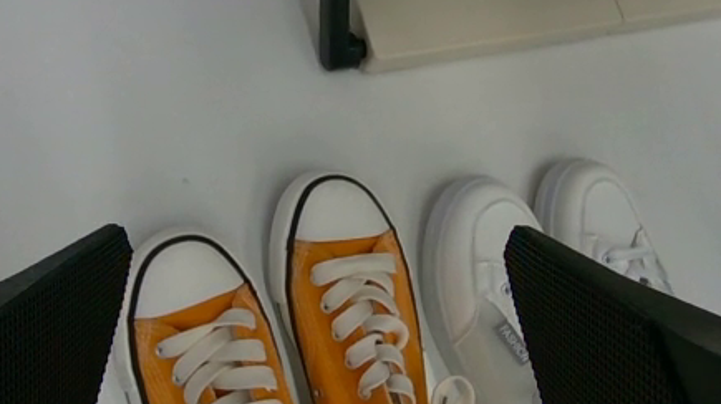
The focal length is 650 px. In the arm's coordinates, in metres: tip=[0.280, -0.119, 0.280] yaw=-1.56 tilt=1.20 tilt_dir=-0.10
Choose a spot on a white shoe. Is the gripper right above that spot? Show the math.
White shoe: at (468, 297)
Going straight down, the gripper lands at: (209, 319)
Error right in the image: about 0.162 m
Error up in the image: about 0.017 m
Image right, in the arm's axes = (cos(yaw), sin(yaw)) = (cos(-1.56), sin(-1.56)) = (0.011, -1.000)
Image up, in the arm's axes = (-sin(yaw), cos(yaw)) = (1.000, 0.011)
Move = error right * image right + error up * image up = 0.162 * (0.011, -1.000) + 0.017 * (1.000, 0.011) = (0.019, -0.162) m
Target = tip + move = (0.280, -0.119) + (0.019, -0.162) = (0.299, -0.281) m
Length of the move = sqrt(0.019^2 + (-0.162)^2) = 0.163 m
Lined up (within 0.02 m)? 0.163 >= 0.02, so no
